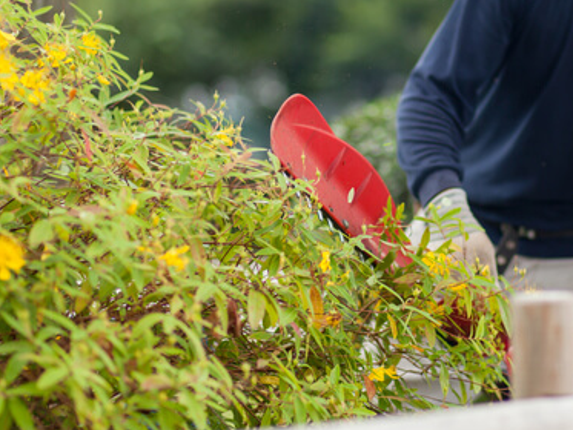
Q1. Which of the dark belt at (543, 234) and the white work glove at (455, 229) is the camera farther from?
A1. dark belt

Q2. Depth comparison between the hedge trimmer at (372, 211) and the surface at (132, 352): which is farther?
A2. hedge trimmer at (372, 211)

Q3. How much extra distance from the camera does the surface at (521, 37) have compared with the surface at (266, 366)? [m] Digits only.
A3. 0.72

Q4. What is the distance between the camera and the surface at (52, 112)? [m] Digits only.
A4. 1.59

